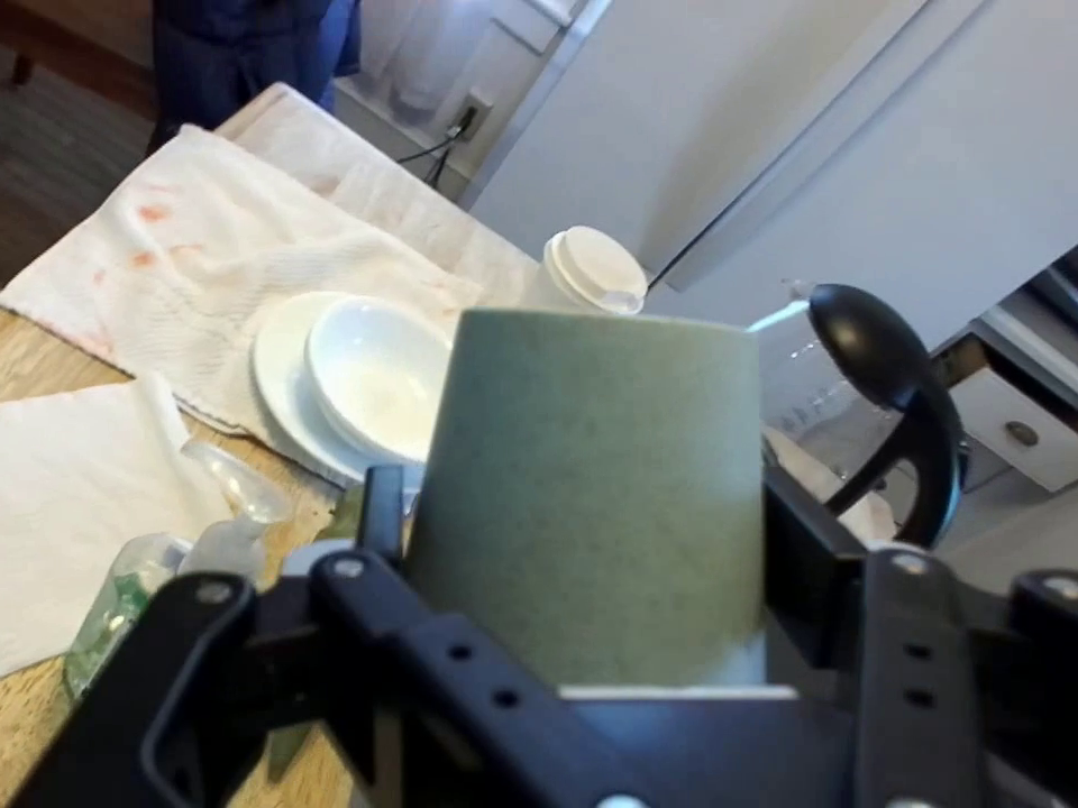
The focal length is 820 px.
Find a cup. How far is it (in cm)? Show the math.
Pixel: (584, 545)
Edge pixels: (421, 497), (761, 497)
Apparent size = 761 − 421 = 340 px
Actual size ≈ 5.7 cm
Depth = focal length × actual size / apparent size = 820 × 5.7 / 340 = 13.7 cm
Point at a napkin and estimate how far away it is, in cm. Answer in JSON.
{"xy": [20, 484], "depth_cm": 42.3}
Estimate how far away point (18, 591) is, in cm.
39.1
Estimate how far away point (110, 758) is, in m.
0.085
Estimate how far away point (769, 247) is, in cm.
159.0
